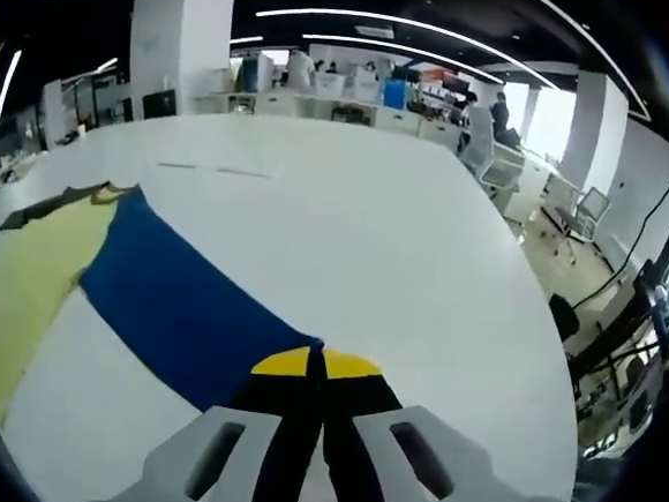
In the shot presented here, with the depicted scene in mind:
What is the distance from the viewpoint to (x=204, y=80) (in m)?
2.161

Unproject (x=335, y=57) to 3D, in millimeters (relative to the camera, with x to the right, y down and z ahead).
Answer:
(123, -5335, 5185)

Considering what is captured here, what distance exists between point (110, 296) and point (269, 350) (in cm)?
17.2

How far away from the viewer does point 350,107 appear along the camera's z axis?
4209 mm

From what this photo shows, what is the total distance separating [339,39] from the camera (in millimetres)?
4768

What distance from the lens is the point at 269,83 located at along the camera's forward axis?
6.409ft

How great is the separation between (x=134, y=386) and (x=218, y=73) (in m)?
2.847

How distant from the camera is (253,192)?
0.342m

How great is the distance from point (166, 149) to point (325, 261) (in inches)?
22.28

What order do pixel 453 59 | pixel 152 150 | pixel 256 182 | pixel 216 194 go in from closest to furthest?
pixel 216 194, pixel 256 182, pixel 152 150, pixel 453 59

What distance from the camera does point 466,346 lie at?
0.182 metres

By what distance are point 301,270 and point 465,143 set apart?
2.308 metres

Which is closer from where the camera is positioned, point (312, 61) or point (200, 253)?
point (200, 253)

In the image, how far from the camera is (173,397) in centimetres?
11.7

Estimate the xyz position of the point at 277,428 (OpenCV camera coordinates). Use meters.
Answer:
(-0.015, 0.051, 0.055)

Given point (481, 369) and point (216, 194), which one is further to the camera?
point (216, 194)

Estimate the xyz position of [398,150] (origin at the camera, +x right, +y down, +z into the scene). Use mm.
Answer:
(183, -279, 628)

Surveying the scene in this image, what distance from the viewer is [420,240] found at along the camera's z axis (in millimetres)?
297

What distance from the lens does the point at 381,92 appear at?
1915 mm

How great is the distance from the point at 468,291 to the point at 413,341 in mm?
101

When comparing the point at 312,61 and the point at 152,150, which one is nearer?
the point at 152,150

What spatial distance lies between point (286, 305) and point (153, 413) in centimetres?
14.1

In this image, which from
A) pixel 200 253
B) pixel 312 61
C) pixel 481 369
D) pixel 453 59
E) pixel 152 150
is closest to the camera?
pixel 481 369
